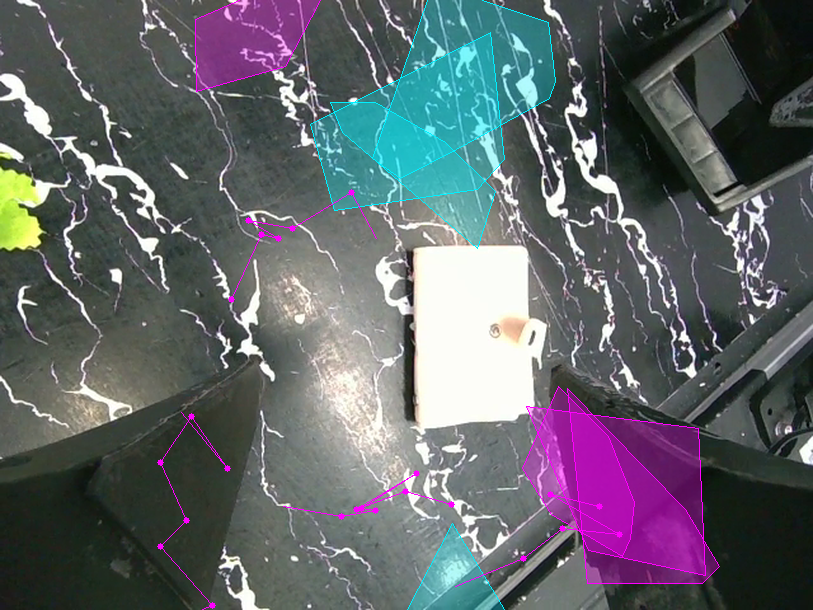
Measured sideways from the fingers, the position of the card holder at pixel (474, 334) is 4.1 centimetres right.
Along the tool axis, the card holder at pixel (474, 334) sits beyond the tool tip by 9.9 centimetres.
